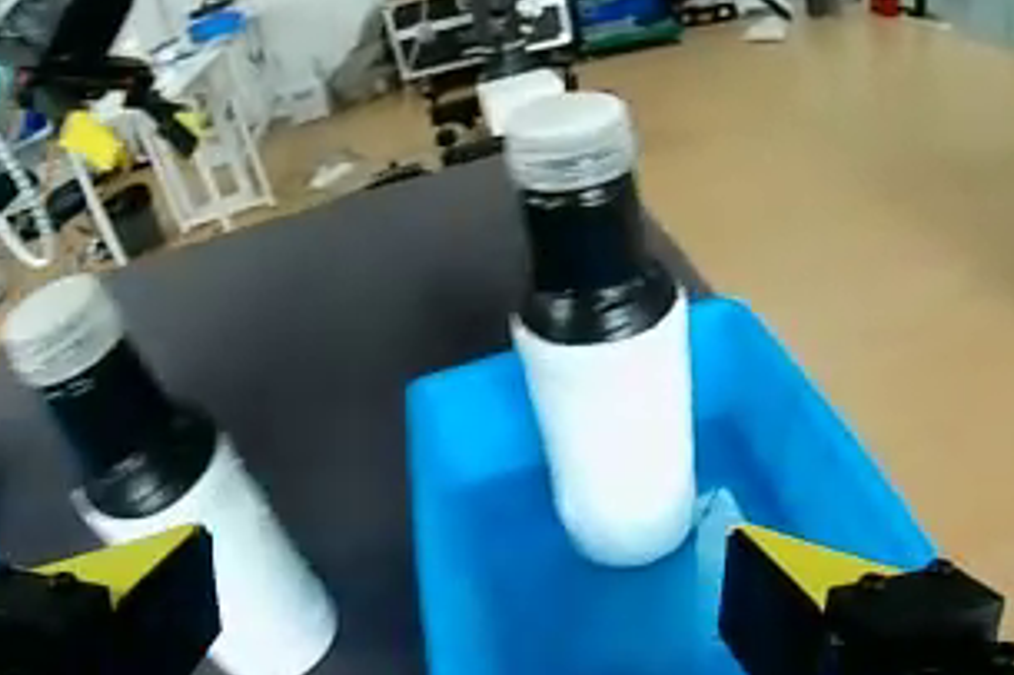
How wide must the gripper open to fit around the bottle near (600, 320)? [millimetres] Roughly 61 millimetres
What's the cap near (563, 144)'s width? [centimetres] Roughly 3.9 centimetres
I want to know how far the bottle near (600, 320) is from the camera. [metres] Roughly 0.232 metres
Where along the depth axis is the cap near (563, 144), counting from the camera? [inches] Roughly 8.3 inches
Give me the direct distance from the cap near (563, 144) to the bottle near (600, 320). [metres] Roughly 0.060 metres
